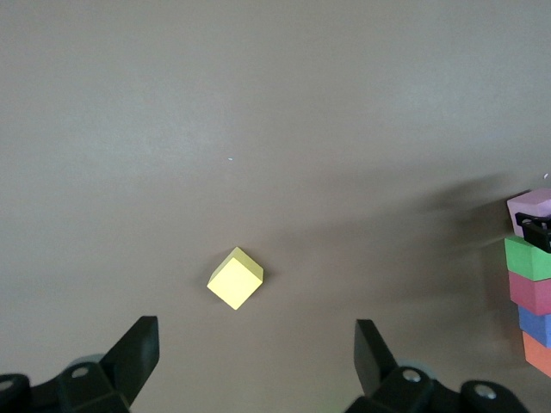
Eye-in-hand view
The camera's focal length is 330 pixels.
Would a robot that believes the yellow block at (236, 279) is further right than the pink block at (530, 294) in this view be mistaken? yes
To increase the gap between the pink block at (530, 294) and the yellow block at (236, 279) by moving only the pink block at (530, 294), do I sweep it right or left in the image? right
